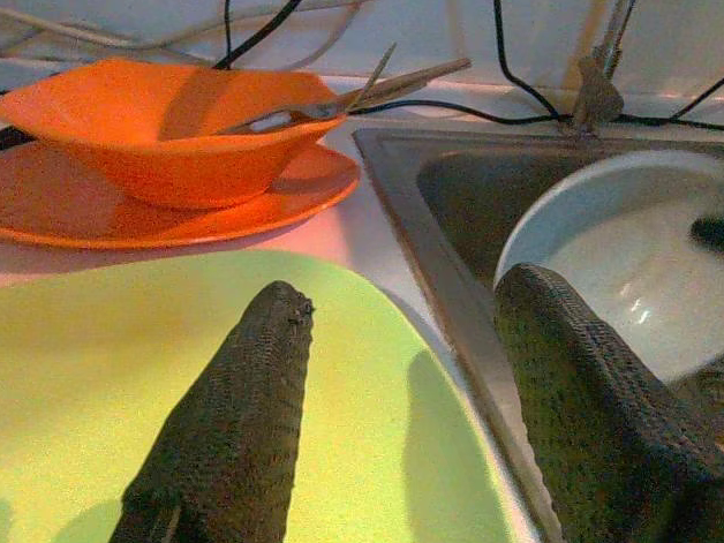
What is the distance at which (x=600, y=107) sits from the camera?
0.451 metres

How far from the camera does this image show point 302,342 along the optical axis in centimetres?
9.2

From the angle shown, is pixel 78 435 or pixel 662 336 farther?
pixel 662 336

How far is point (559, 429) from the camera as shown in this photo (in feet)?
0.241

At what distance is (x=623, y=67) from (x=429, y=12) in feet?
0.802

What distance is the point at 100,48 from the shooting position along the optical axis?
1.337ft

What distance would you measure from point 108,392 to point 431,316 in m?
0.132

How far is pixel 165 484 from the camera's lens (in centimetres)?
5.6

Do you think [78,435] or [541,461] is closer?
[541,461]

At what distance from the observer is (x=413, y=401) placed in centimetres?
15.7

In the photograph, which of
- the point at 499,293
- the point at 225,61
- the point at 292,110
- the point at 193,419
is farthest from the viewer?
the point at 225,61

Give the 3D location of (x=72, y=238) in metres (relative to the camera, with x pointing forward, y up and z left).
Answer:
(0.216, 0.016, 0.135)

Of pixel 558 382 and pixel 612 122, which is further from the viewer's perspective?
pixel 612 122

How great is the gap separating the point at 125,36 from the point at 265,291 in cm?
42.3

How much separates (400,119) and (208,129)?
0.715 ft

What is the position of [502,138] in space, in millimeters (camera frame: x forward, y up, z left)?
(461, 132, -139)

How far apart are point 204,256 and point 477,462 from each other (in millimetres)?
140

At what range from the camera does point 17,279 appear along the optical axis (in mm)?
210

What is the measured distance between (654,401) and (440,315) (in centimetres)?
15.3

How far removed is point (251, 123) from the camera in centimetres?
27.5

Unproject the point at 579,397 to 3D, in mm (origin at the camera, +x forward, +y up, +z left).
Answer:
(68, -18, -32)

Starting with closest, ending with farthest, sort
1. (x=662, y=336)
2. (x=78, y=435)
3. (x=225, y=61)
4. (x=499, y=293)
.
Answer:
(x=499, y=293) → (x=78, y=435) → (x=662, y=336) → (x=225, y=61)

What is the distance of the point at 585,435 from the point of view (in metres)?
0.066
